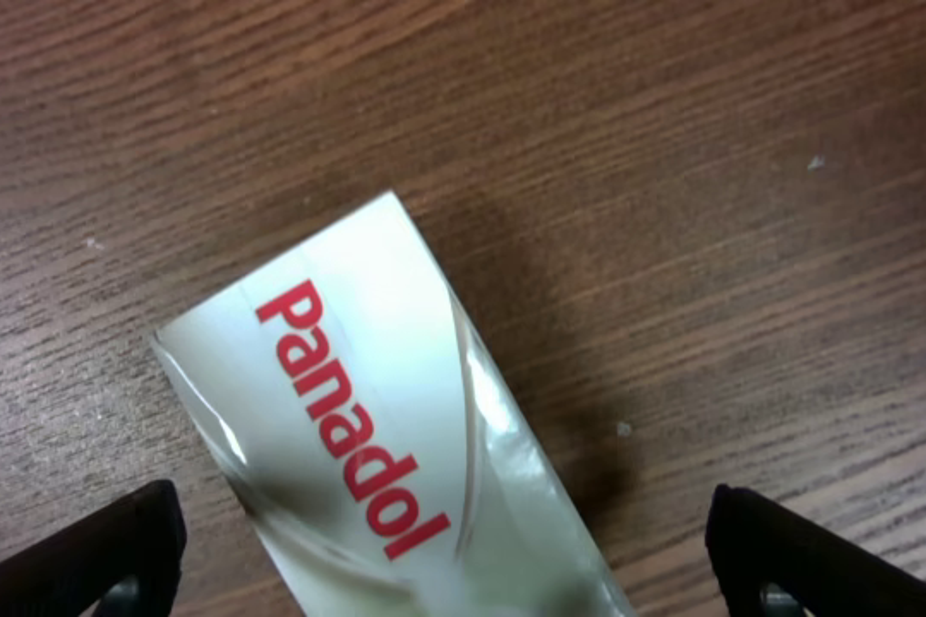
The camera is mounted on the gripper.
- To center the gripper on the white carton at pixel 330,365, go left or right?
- Left
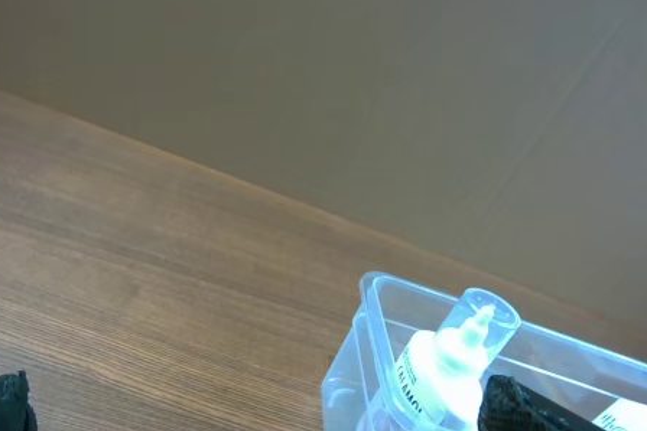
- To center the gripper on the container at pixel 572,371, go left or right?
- Right
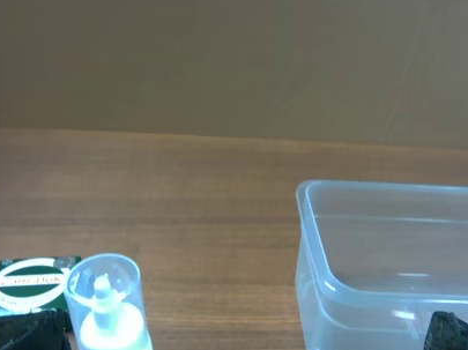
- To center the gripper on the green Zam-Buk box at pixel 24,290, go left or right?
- Left
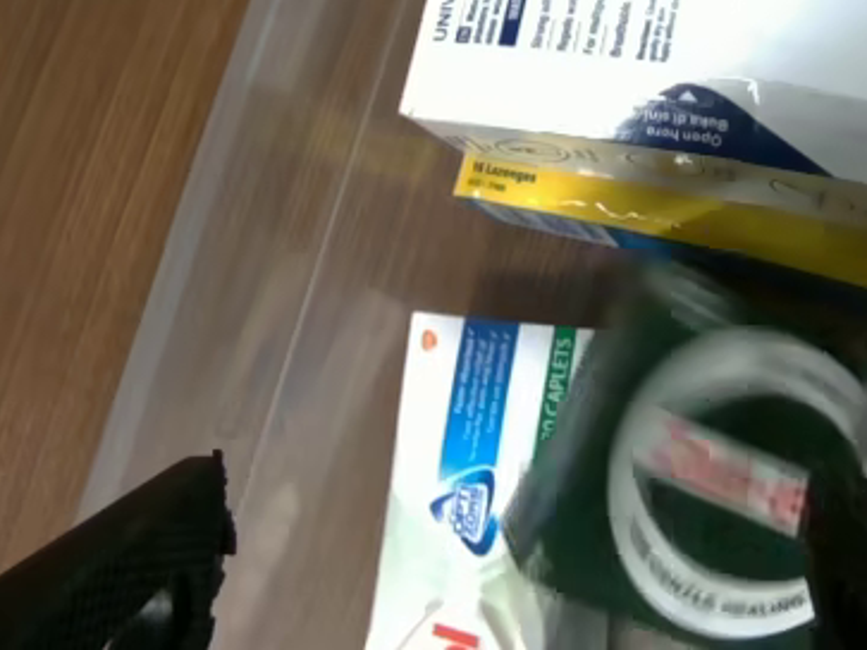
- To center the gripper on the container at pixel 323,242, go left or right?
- Left
